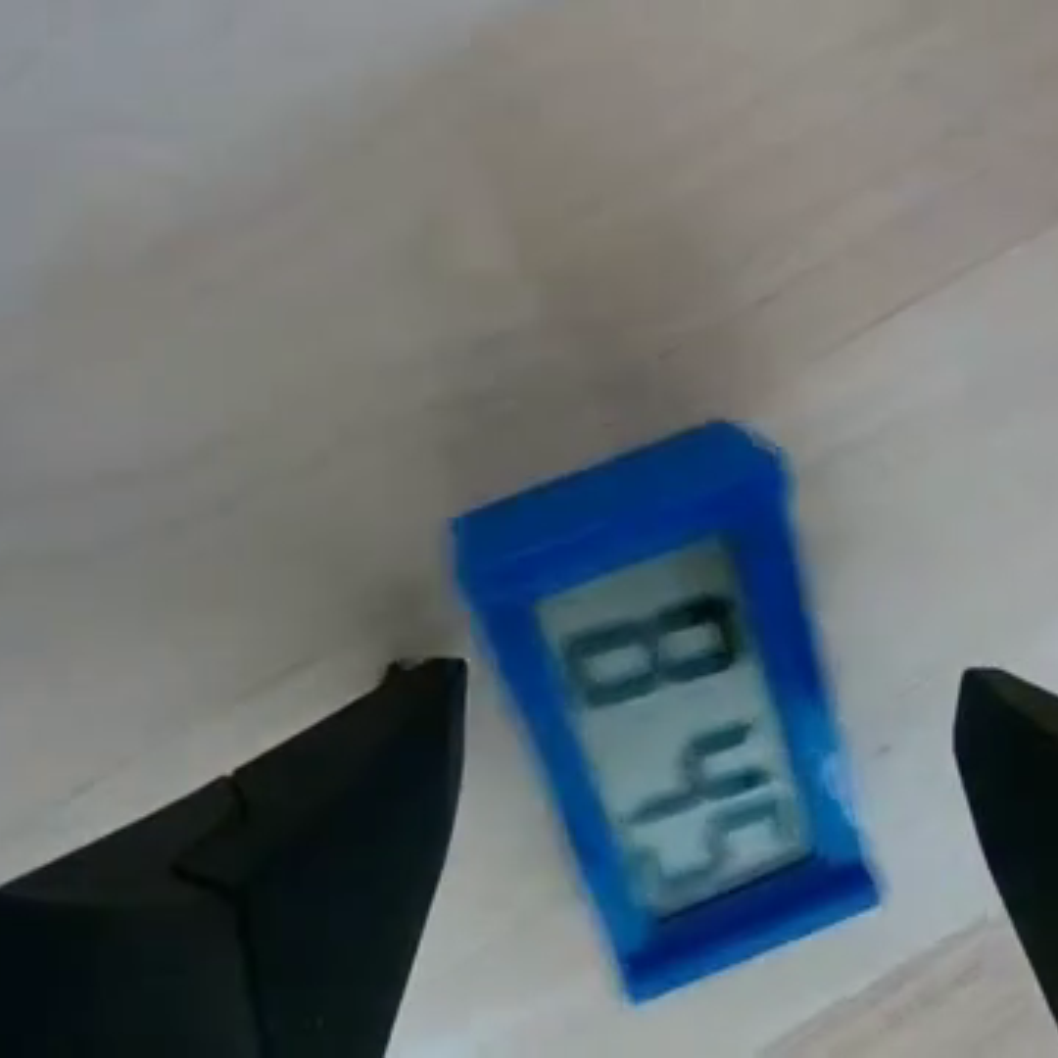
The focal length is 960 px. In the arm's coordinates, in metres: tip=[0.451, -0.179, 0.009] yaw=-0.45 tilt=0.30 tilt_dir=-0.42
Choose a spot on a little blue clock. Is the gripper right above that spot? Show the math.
Little blue clock: pixel (671, 700)
Where the gripper would land: (705, 701)
Error right in the image: about -0.004 m
Error up in the image: about 0.001 m
Image right, in the arm's axes = (cos(yaw), sin(yaw)) = (cos(-0.45), sin(-0.45)) = (0.900, -0.435)
Image up, in the arm's axes = (-sin(yaw), cos(yaw)) = (0.435, 0.900)
Move = error right * image right + error up * image up = -0.004 * (0.900, -0.435) + 0.001 * (0.435, 0.900) = (-0.003, 0.003) m
New position = tip + move = (0.451, -0.179) + (-0.003, 0.003) = (0.448, -0.176) m
Length of the move = sqrt((-0.003)^2 + 0.003^2) = 0.004 m
Lined up (within 0.02 m)? 0.004 < 0.02, so yes
